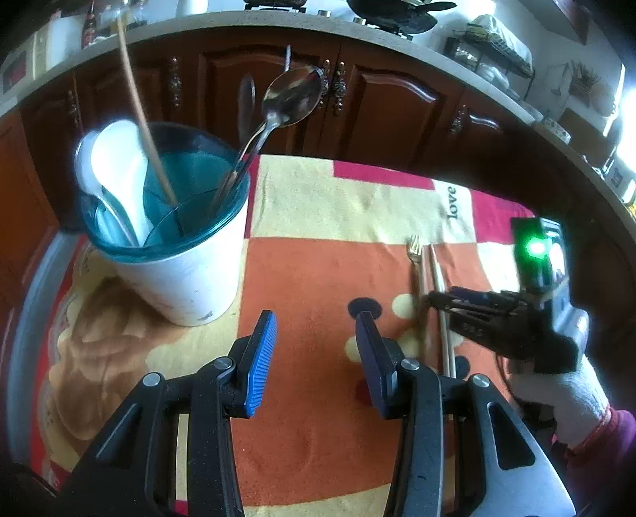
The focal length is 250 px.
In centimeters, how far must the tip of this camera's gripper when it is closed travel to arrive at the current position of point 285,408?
9.4

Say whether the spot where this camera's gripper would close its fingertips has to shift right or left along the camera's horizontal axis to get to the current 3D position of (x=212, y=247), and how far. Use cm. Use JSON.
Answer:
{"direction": "left", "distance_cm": 5.7}

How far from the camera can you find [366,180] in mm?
311

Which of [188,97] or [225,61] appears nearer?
[225,61]

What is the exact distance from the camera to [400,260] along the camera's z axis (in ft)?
0.957

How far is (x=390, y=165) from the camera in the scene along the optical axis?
29.51 inches

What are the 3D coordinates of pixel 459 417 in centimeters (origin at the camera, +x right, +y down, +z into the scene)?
(4.9, 5.3, 5.9)

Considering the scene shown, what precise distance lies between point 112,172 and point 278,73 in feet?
1.839

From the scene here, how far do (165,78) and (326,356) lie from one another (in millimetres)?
735

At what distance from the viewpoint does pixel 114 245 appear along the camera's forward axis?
0.328 feet

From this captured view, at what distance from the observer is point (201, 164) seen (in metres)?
0.168

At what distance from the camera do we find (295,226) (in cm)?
28.5

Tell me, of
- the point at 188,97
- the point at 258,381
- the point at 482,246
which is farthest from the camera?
the point at 188,97

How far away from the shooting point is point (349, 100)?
0.565m

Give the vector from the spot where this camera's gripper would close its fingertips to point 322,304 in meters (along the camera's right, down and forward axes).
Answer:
(0.008, 0.008, 0.107)

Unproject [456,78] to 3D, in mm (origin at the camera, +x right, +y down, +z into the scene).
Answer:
(422, -542, 484)

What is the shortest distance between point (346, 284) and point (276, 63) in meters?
0.576

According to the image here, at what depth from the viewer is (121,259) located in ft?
0.329

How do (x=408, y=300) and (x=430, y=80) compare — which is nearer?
(x=408, y=300)

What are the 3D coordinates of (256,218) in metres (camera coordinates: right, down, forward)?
(-0.067, -0.049, 0.276)

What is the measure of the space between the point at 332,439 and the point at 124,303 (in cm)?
23.3

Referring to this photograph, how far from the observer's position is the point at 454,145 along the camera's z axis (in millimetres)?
681

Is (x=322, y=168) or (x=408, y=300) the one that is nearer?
(x=408, y=300)

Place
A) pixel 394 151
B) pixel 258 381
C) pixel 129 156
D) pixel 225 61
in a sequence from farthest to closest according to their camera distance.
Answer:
1. pixel 394 151
2. pixel 225 61
3. pixel 129 156
4. pixel 258 381

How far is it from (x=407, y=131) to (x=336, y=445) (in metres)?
0.786

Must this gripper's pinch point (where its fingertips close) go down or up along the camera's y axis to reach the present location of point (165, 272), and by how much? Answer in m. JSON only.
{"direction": "up", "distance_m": 0.028}

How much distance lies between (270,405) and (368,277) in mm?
167
